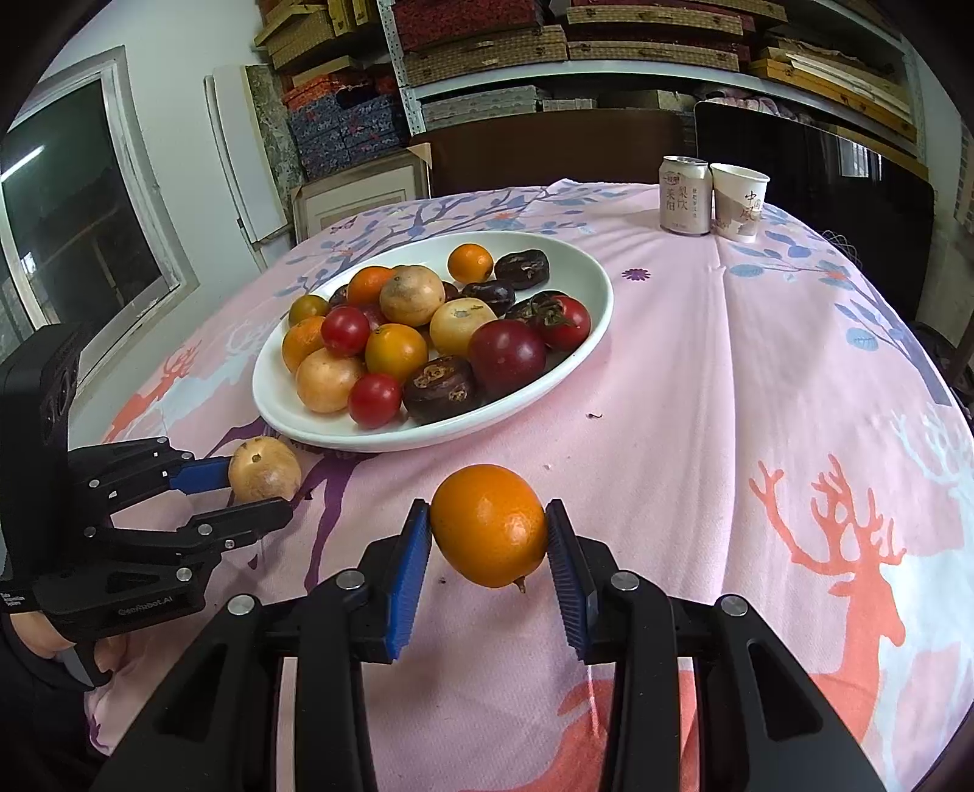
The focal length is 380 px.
Operator: Determine the physical width of the orange. (in centimeters) Digits only.
Robot: 4.0
